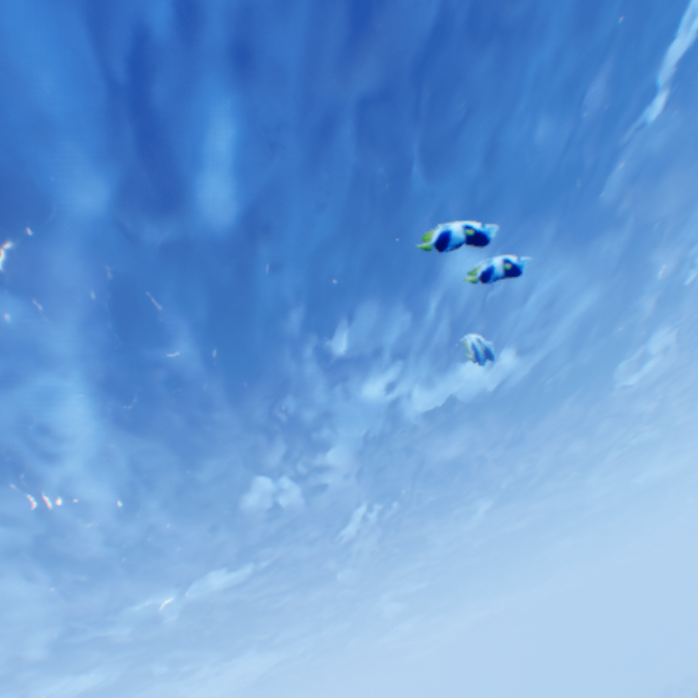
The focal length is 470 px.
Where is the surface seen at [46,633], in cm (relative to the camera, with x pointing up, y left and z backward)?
(-1160, 1232, -1740)

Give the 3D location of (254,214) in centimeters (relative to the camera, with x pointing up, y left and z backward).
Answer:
(259, 189, -939)

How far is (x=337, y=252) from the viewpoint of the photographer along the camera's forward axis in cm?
1085

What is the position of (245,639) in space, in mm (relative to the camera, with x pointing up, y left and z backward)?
(-18467, 6606, -27921)

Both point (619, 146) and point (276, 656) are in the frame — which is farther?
point (276, 656)

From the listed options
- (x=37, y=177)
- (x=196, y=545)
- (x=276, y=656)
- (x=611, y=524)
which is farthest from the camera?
(x=611, y=524)

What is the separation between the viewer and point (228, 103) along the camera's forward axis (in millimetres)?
7948

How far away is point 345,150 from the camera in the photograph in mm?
9345

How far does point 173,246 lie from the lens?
9.10 m

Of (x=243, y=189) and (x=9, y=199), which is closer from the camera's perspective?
(x=9, y=199)

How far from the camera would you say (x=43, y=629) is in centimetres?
1707

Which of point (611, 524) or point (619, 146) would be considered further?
point (611, 524)

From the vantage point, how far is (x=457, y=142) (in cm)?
1027

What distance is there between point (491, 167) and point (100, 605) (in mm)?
20566

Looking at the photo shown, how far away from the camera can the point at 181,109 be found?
25.3 ft

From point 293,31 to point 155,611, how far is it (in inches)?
880

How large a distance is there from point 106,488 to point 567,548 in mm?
47517

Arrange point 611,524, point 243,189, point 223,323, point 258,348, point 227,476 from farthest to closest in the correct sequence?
point 611,524, point 227,476, point 258,348, point 223,323, point 243,189

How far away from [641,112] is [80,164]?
12.0m

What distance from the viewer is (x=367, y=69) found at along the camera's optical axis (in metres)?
8.56

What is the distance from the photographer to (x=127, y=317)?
31.7 ft

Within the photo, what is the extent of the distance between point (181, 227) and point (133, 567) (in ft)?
45.7

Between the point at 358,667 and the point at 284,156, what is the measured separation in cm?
5843
